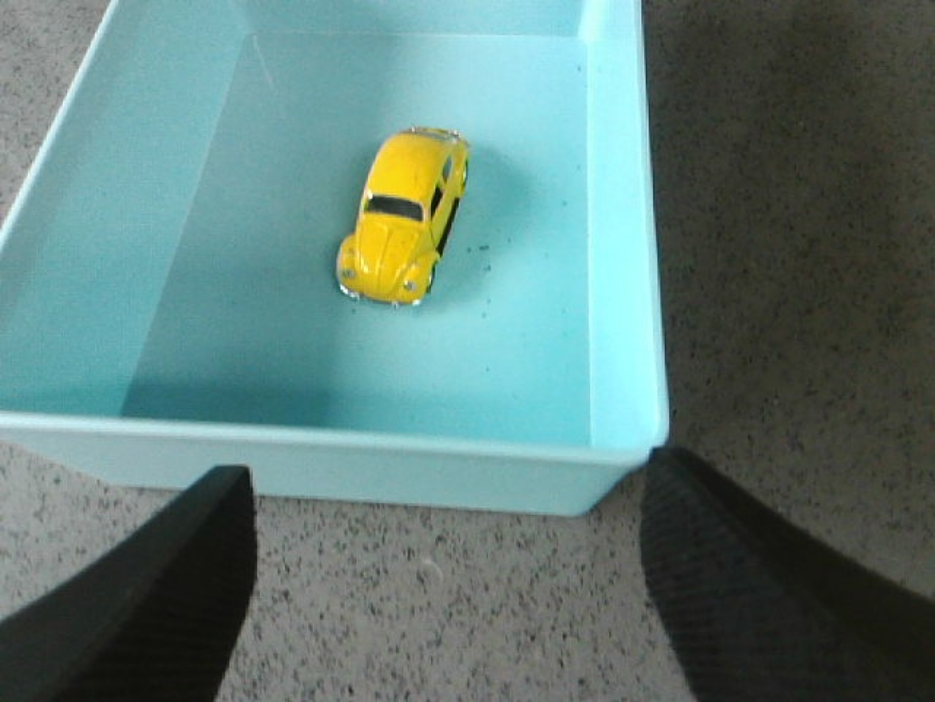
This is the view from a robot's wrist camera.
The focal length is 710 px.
- camera frame is x right, y down, z forward. where is the yellow beetle, in cm?
= [-2.6, -6.1, 34.0]
